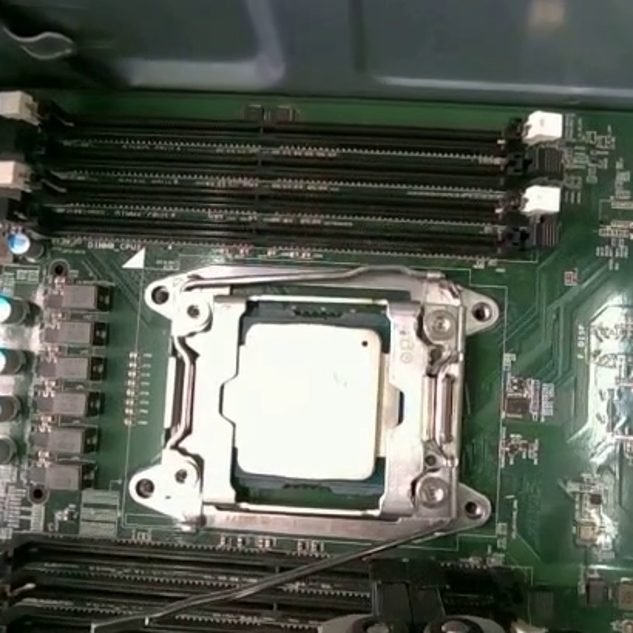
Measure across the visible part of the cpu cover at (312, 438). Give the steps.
Real size ≈ 7.5 cm
Endpoints: (308, 536), (319, 269)
Apparent size = √((319 - 308)² + (536 - 269)²) = 267 px
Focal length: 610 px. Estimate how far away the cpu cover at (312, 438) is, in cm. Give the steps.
Distance = focal length × real size / apparent size = 610 × 7.5 / 267 = 17.1 cm
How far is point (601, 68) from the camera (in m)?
0.163
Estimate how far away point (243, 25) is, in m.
0.155
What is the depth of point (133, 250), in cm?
18.2
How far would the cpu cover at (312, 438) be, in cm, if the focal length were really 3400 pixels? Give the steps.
Distance = focal length × real size / apparent size = 3400 × 7.5 / 267 = 95.5 cm
